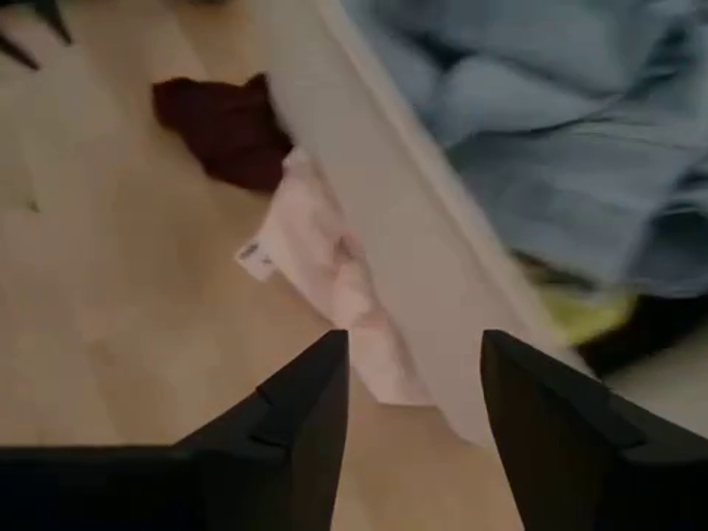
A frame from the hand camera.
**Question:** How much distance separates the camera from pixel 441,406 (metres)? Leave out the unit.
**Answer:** 0.32

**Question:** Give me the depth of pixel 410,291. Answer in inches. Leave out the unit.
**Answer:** 10

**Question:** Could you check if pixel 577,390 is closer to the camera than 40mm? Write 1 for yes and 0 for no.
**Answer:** 0

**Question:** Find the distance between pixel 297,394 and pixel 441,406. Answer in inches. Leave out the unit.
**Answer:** 11

